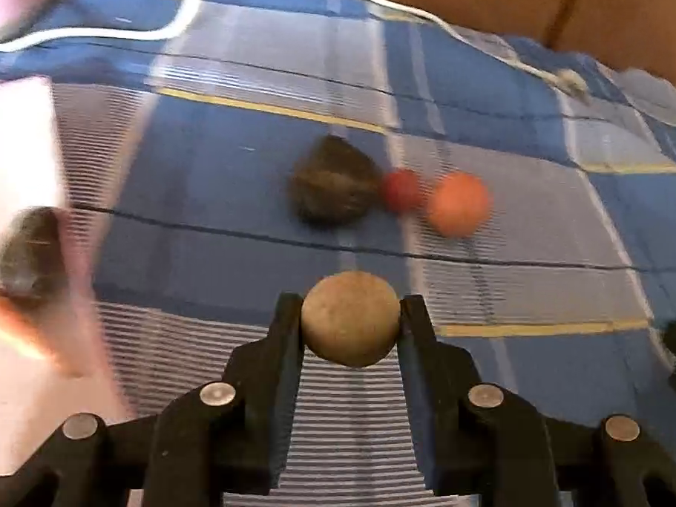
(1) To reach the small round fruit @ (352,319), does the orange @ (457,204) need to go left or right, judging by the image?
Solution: left
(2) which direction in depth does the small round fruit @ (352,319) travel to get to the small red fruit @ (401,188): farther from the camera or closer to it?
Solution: farther
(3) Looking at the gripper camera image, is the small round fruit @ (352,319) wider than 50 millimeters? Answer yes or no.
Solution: no
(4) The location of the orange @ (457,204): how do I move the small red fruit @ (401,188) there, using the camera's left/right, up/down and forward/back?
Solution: 30 millimeters to the right / 9 millimeters down / 13 millimeters back
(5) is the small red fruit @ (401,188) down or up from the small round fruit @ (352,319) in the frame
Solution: up
